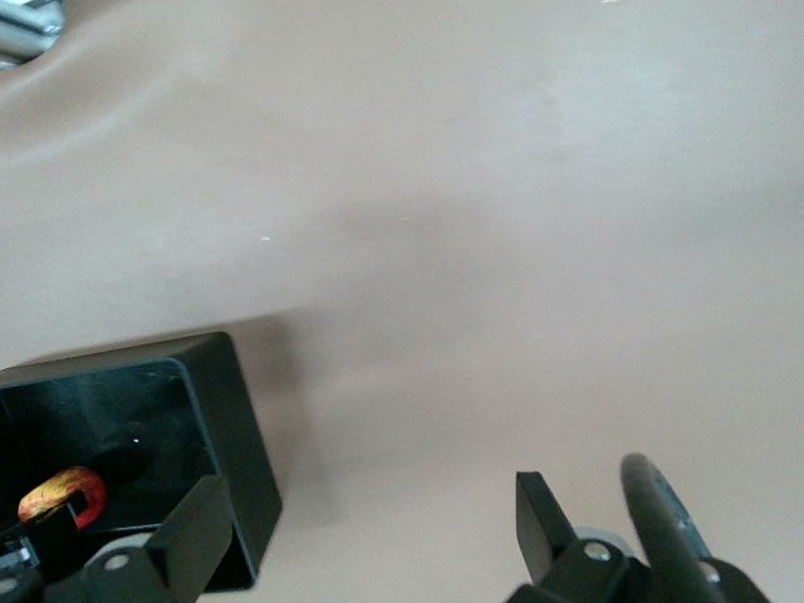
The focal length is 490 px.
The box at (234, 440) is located 34.1 centimetres from the end effector's fingertips.
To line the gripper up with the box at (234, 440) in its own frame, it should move 14.9 centimetres left and 10.5 centimetres down.
